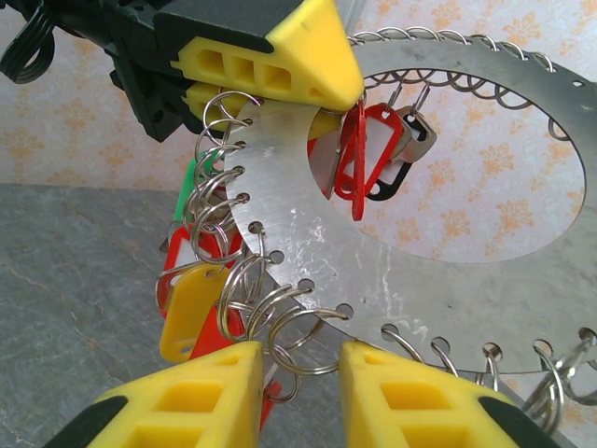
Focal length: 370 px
Considering the black tag @ (395, 184) and the red tag @ (359, 159), the object farther from the gripper's fingertips is the black tag.
Taking the yellow tag @ (191, 313) as reference, the black tag @ (395, 184) appears on the right side in the photo.
In image terms, the vertical direction the red tag @ (359, 159) must move to reach the yellow tag @ (191, 313) is down.
